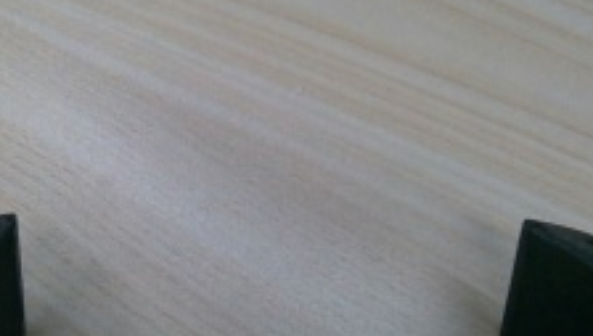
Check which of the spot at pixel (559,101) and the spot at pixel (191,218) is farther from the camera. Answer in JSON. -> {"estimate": "spot at pixel (559,101)"}
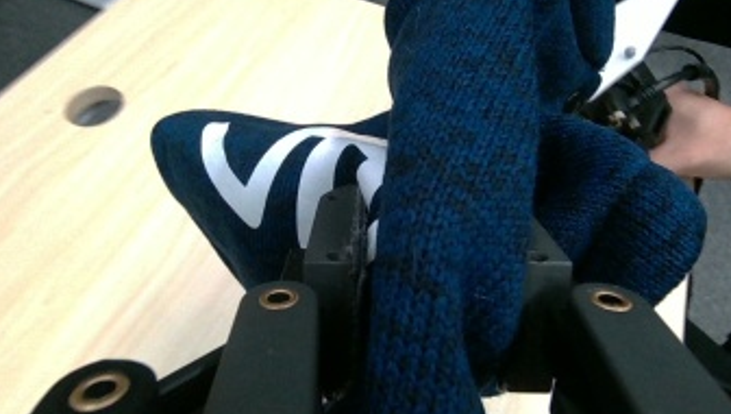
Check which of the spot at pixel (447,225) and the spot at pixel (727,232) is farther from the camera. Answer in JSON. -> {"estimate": "spot at pixel (727,232)"}
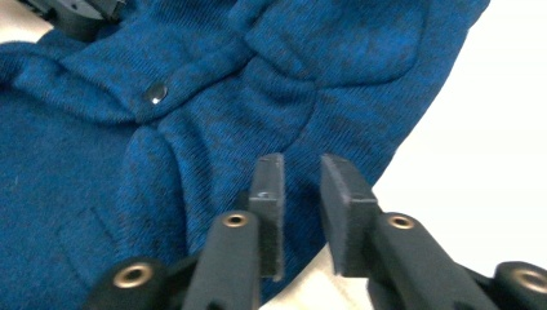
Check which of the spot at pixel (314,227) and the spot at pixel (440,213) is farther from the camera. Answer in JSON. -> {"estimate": "spot at pixel (440,213)"}
